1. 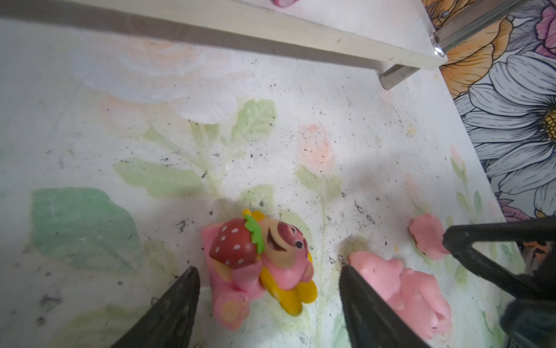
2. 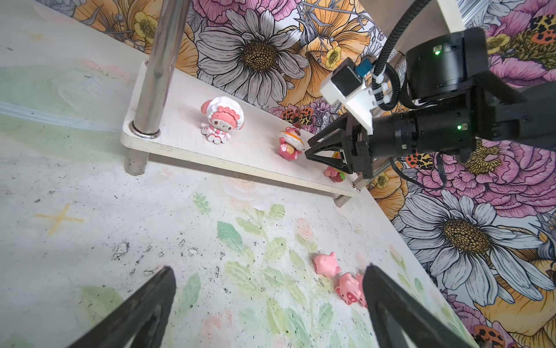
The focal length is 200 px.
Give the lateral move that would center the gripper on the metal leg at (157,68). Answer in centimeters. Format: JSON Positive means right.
{"right_cm": -10.2}
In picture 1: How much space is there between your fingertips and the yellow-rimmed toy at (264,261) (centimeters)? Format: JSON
{"result_cm": 0.9}
